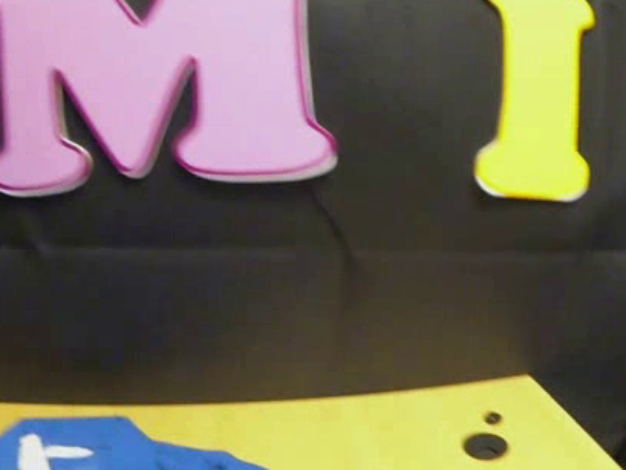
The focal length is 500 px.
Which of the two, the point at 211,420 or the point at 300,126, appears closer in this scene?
the point at 300,126

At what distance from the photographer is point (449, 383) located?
630 mm

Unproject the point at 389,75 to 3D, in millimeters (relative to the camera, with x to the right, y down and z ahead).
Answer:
(80, -184, 469)

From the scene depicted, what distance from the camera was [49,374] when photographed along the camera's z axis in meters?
0.537

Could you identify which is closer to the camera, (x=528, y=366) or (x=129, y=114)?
(x=129, y=114)

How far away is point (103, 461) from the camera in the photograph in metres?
0.442

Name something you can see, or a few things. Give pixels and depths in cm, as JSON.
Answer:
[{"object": "yellow table", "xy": [430, 455], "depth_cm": 48.9}]

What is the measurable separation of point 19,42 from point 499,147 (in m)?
0.519

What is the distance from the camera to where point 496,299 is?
1.922ft

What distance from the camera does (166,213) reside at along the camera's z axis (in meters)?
0.484

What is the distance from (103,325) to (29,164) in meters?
0.228

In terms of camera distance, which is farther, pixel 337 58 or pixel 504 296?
pixel 504 296

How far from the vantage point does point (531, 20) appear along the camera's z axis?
0.471 m

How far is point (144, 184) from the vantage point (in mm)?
469

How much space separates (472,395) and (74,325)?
0.531 meters

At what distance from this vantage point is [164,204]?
0.480 metres

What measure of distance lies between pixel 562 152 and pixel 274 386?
1.598ft

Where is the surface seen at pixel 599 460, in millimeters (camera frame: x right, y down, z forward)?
(356, 282, 451)
